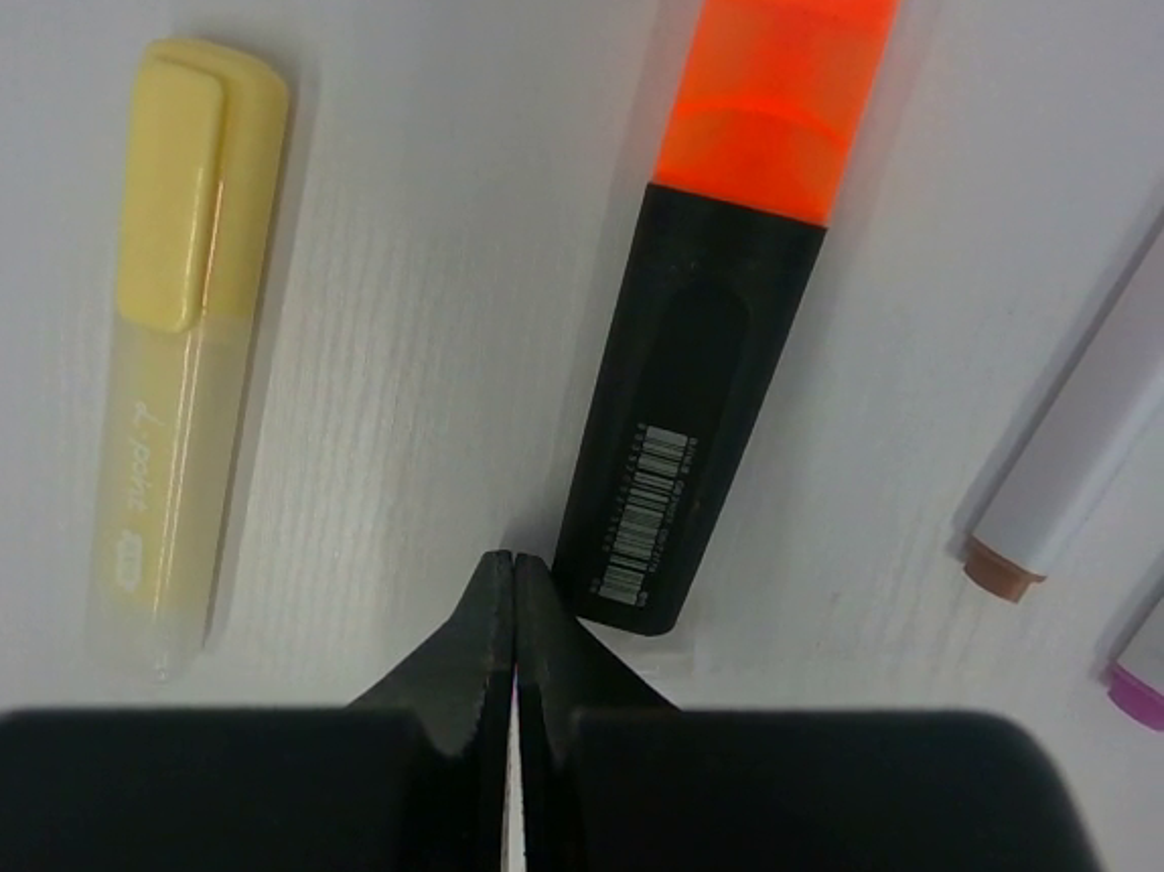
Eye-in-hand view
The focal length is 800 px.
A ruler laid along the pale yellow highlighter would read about 11.4cm.
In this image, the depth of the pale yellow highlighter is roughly 12.2cm.
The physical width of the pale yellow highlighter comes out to 2.3cm.
